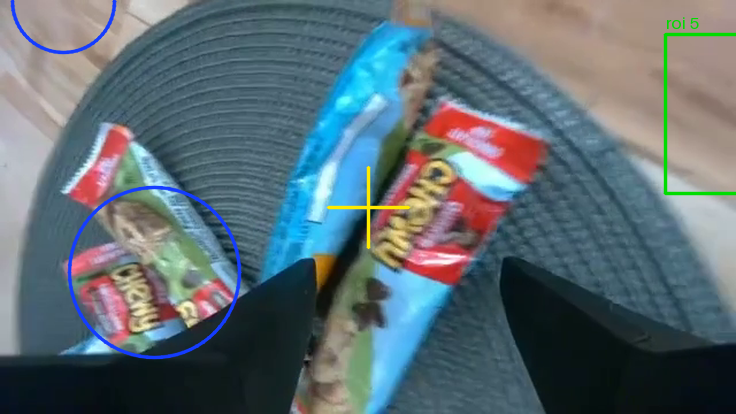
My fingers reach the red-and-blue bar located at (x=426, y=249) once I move 0.4 centimeters right, 0.9 centimeters up and 0.4 centimeters back.
